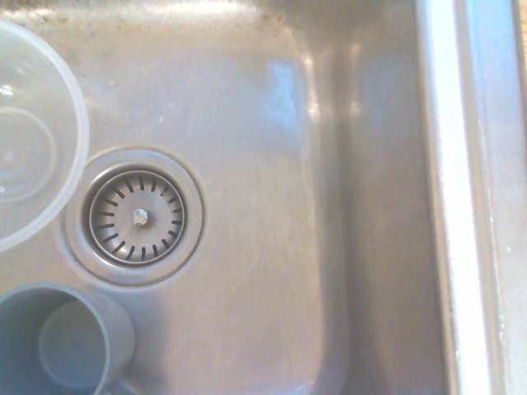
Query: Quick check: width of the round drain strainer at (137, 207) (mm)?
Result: 64 mm.
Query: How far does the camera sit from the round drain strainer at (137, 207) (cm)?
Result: 33.5 cm.
